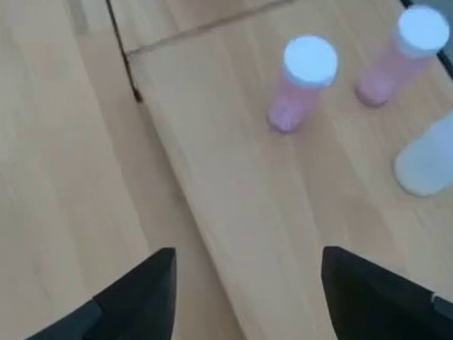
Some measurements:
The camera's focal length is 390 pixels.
How far forward, along the gripper's axis, is the small whitish medicine bottle at column 310, row 59 from the tips of the jaws, in centimetres?
The along-axis distance from the fingertips to the small whitish medicine bottle at column 310, row 59 works out to 10.4 centimeters.
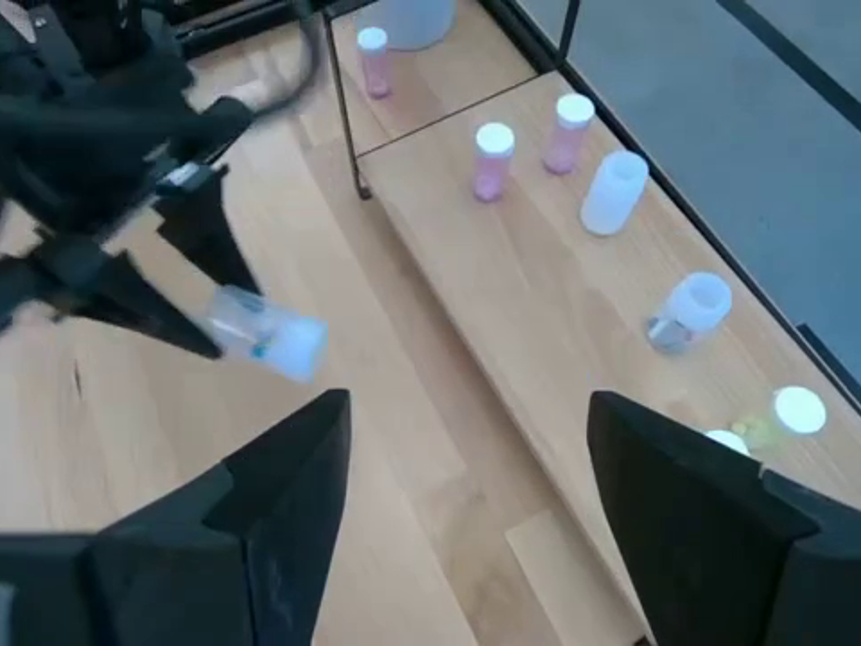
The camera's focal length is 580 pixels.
How far forward, along the gripper's axis, is the ribbed whitish cap at column 799, row 406 from the tips of the jaws, in centimetres?
The along-axis distance from the fingertips to the ribbed whitish cap at column 799, row 406 works out to 18.5 centimeters.
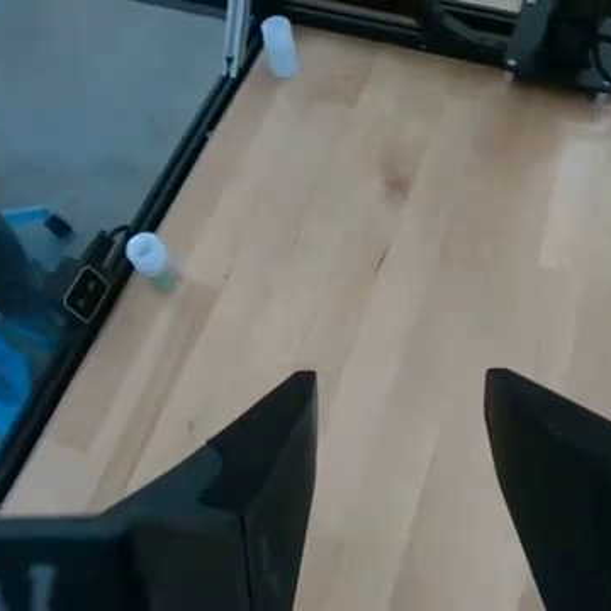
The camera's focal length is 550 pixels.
How far forward, along the gripper's axis, is the small whitish medicine bottle at column 145, row 248 from the tips of the jaws, in centimetres?
The along-axis distance from the fingertips to the small whitish medicine bottle at column 145, row 248 works out to 38.5 centimeters.
